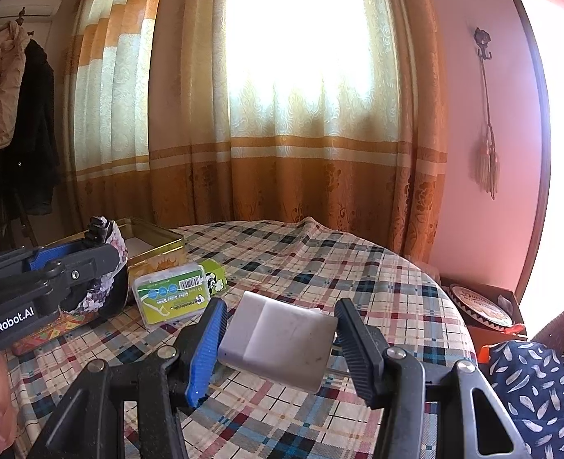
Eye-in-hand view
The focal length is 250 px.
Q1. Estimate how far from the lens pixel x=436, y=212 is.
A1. About 25.1 inches from the camera.

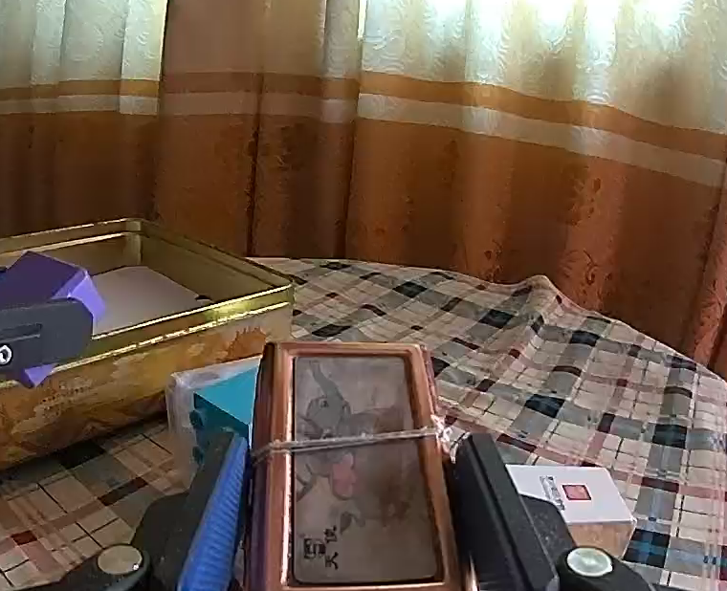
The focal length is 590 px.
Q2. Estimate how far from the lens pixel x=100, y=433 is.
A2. About 10.5 inches from the camera.

